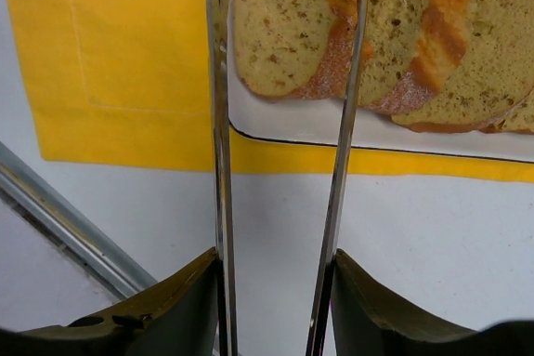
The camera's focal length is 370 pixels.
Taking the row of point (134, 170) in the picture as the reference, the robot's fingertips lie below it.
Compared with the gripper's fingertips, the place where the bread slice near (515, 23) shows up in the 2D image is higher.
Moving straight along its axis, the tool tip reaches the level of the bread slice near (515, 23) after 11 cm.
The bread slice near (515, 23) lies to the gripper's right.
